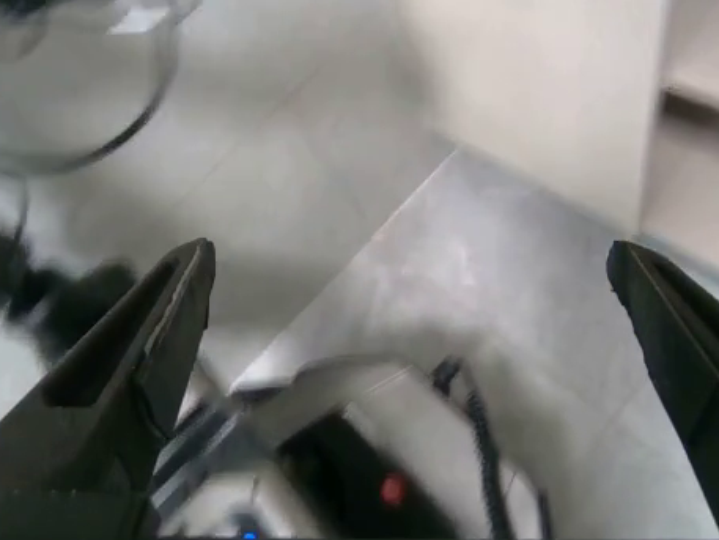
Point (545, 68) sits 52.0 centimeters from the camera.
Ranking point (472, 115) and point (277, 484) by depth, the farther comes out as point (472, 115).
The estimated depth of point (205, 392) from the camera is 62.4 centimeters.
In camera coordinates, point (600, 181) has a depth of 59.8 centimeters.
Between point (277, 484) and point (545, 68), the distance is 53.7 centimeters.
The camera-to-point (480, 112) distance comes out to 68.7 centimeters.
